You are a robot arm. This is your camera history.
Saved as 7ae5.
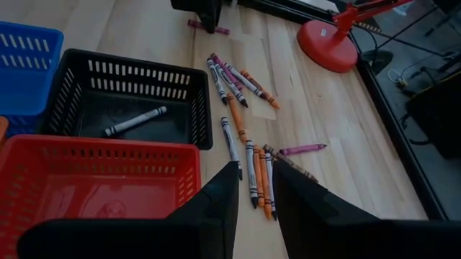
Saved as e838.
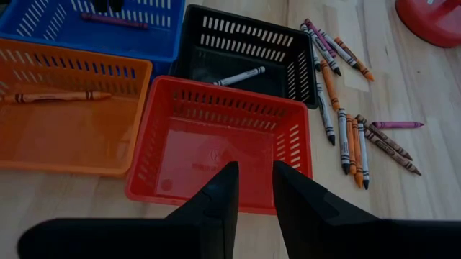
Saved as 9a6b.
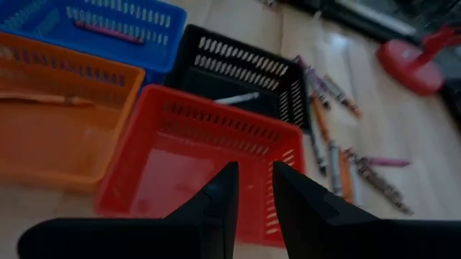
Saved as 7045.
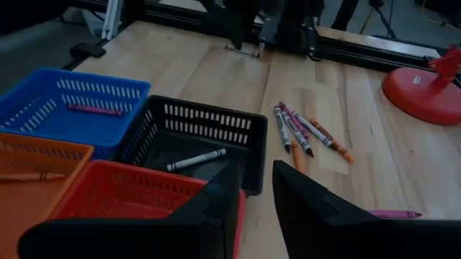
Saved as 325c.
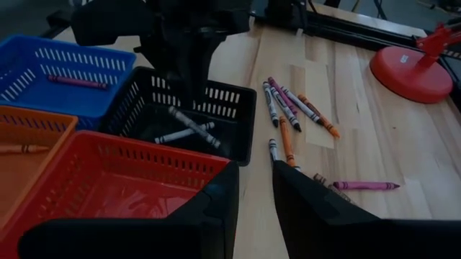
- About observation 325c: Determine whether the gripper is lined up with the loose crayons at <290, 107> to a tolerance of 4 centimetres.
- No.
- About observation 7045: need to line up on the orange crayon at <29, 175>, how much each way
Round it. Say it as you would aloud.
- Left by twenty-three centimetres / down by eight centimetres.
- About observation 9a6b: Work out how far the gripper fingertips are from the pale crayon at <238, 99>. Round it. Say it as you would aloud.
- Nineteen centimetres.
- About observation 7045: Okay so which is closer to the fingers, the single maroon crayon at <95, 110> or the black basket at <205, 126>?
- The black basket.
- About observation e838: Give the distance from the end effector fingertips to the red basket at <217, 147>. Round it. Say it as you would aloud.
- Fifteen centimetres.
